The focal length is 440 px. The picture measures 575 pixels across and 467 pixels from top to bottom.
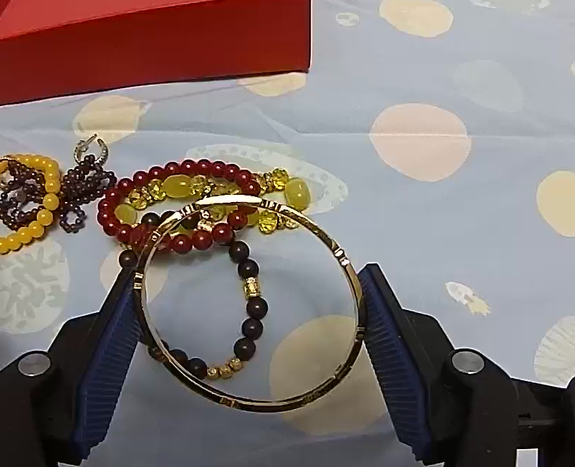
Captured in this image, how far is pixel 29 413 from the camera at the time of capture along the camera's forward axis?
63 mm

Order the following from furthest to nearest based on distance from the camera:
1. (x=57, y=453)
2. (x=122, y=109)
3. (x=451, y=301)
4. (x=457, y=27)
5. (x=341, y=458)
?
(x=457, y=27) → (x=122, y=109) → (x=451, y=301) → (x=341, y=458) → (x=57, y=453)

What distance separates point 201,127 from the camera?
0.675ft

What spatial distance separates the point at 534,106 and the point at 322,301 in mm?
157

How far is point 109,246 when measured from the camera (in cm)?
18.0

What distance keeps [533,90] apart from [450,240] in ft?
0.371

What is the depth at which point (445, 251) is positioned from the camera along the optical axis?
17.5 centimetres

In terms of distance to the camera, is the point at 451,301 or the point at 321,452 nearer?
the point at 321,452

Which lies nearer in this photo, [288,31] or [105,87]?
[288,31]

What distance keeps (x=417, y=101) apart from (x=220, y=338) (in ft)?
0.482

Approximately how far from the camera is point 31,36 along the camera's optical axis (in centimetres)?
17.8

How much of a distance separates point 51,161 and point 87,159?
0.018 m

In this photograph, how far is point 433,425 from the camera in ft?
0.241

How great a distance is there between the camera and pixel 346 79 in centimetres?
21.8

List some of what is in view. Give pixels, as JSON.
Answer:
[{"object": "bangle", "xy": [248, 301]}]

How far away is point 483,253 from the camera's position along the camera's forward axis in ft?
0.569

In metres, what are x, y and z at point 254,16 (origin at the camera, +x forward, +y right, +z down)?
(0.187, -0.014, -0.099)

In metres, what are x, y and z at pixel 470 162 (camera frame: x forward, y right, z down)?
(0.193, 0.086, -0.031)
